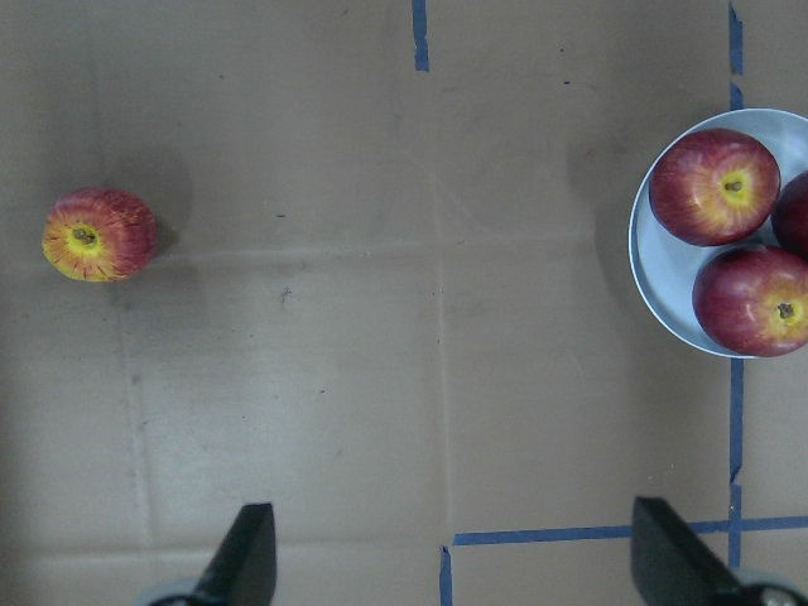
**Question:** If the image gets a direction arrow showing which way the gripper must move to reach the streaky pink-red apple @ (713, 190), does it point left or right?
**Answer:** right

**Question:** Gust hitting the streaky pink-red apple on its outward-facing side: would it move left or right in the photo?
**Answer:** left

